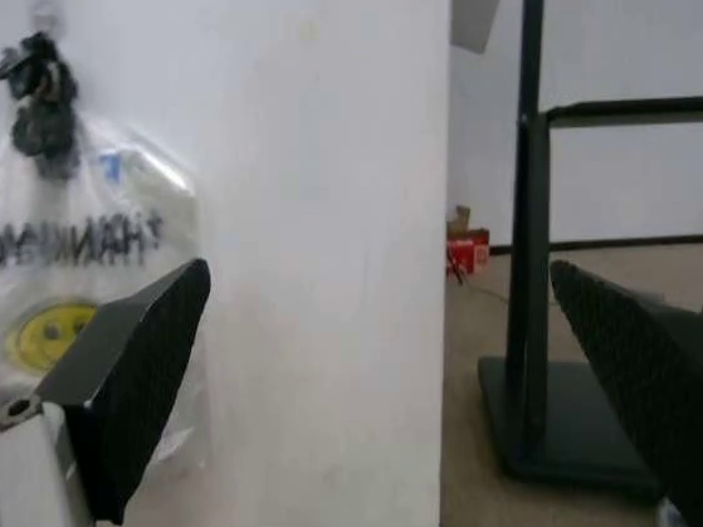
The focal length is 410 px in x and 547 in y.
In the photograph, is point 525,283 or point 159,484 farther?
point 525,283

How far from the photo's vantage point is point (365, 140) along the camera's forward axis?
0.563 m

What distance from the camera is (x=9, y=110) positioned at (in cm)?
47.4

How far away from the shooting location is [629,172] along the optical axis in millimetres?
2541

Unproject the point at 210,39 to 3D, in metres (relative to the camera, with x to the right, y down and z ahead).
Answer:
(-0.178, -0.212, 0.508)

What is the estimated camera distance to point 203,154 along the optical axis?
0.523 metres

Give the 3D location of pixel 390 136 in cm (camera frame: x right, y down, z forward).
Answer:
(5.3, -13.2, 56.9)

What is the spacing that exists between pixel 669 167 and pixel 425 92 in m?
2.801

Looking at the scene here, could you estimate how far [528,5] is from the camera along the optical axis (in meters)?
0.943

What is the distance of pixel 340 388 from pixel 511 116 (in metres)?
2.210

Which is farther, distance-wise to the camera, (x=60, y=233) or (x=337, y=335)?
(x=337, y=335)

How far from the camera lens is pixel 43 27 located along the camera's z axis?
1.532ft

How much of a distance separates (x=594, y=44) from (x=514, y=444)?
2.233 meters

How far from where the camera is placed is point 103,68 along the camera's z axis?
48.9cm

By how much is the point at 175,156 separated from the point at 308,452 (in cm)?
36.3

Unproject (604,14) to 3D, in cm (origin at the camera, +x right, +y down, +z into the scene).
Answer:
(143.4, -106.0, 236.1)

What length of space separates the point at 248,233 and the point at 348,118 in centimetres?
17.8

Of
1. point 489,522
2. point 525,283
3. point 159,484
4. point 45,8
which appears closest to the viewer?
point 45,8

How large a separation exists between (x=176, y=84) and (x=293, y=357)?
31.2 cm

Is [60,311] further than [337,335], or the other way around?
[337,335]

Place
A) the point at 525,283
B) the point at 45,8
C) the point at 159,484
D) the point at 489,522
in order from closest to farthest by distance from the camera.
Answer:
the point at 45,8 → the point at 159,484 → the point at 489,522 → the point at 525,283

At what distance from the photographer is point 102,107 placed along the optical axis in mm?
494

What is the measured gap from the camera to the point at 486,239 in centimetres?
256.3
